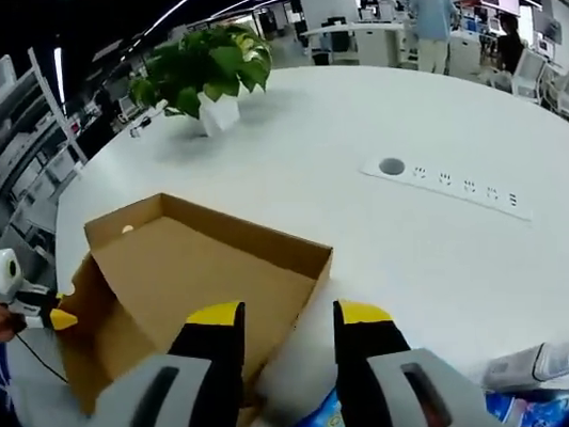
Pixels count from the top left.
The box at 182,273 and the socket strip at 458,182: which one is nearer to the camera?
The box.
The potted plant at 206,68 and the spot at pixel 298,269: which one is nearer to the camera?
The spot at pixel 298,269.
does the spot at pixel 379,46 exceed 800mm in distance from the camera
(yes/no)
Yes.
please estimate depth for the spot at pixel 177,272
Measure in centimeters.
22.2cm.
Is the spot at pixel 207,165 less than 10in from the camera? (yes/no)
No.
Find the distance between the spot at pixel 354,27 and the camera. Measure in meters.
2.064m.
